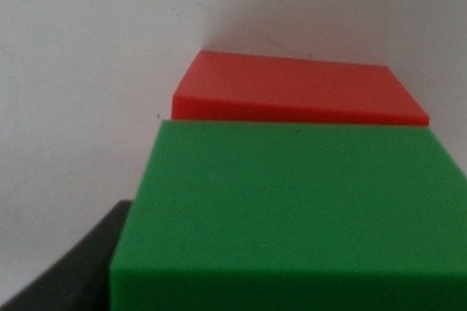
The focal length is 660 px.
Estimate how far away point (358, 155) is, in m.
0.113
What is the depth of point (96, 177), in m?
0.178
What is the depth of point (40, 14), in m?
0.170
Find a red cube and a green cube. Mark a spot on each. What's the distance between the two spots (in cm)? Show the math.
Red cube: pixel (298, 90), depth ≈ 14.1 cm
Green cube: pixel (318, 227), depth ≈ 8.8 cm
Offset across the image ≈ 1.7 cm
Depth offset = 14.1 − 8.8 = 5.3 cm
Distance = √(offset across the image² + depth offset²) = √(1.7² + 5.3²) = 5.6 cm
